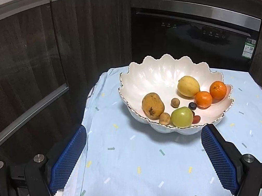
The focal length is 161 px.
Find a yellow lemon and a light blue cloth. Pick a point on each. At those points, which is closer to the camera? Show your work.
Yellow lemon: pixel (188, 86), depth ≈ 39.1 cm
Light blue cloth: pixel (145, 178), depth ≈ 24.5 cm
Comparison: 24.5 < 39.1
Answer: light blue cloth
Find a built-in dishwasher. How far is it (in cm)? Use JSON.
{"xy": [195, 35], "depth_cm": 63.0}
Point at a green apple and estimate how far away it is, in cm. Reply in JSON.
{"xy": [181, 116], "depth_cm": 31.4}
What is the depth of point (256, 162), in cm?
6.1
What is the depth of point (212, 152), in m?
0.089
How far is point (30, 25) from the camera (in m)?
0.359
